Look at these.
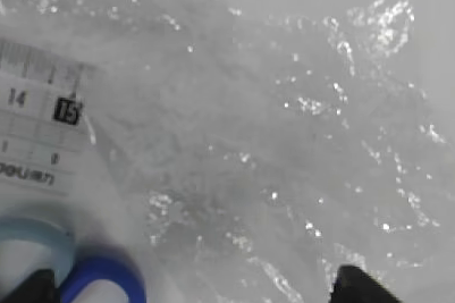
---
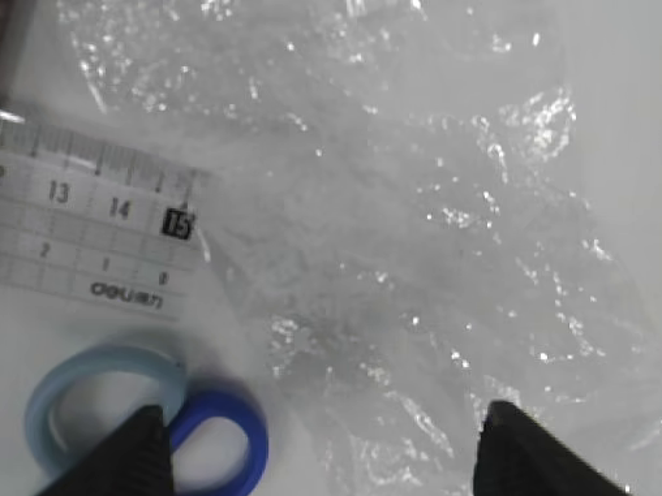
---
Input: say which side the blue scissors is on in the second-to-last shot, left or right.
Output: Left.
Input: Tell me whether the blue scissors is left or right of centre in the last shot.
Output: Left.
